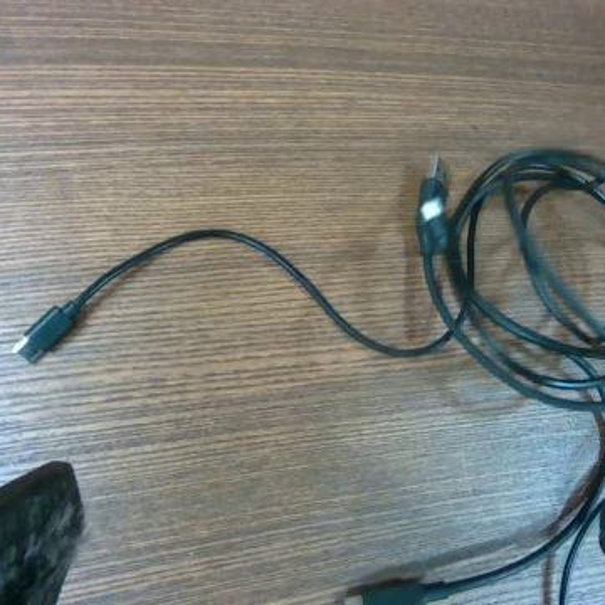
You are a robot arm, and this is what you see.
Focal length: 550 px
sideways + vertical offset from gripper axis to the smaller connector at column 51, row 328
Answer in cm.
left: 11.4 cm; down: 2.8 cm
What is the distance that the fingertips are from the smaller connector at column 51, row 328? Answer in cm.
16.2 cm
